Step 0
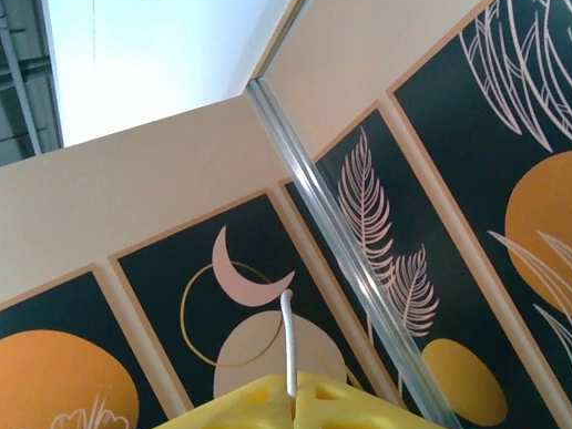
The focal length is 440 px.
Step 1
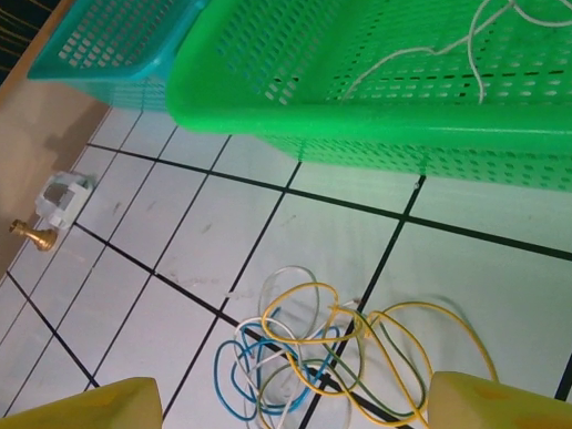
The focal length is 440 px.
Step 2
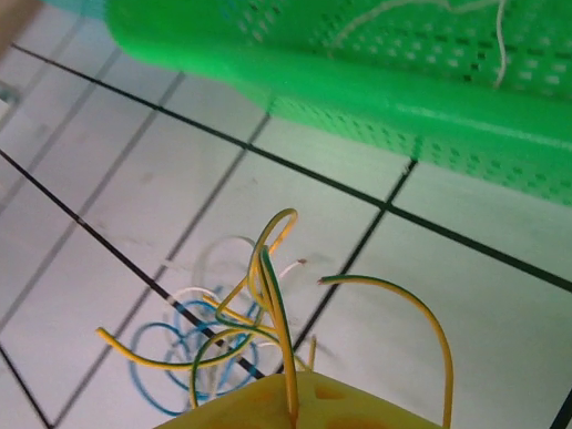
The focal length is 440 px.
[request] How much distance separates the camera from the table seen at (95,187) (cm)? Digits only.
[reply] 31.9
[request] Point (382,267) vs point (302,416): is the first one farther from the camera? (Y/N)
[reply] Y
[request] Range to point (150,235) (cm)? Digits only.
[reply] 27.3
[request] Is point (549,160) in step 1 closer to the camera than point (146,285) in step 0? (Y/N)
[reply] Y
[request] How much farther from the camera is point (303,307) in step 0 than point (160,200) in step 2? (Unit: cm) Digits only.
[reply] 54.3
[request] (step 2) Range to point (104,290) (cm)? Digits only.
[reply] 27.0
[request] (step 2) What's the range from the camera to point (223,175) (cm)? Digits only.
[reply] 26.8
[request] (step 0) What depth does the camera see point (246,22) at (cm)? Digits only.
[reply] 279.4
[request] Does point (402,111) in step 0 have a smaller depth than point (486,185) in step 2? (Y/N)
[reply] N
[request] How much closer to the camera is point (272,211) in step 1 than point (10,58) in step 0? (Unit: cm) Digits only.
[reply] 190.3
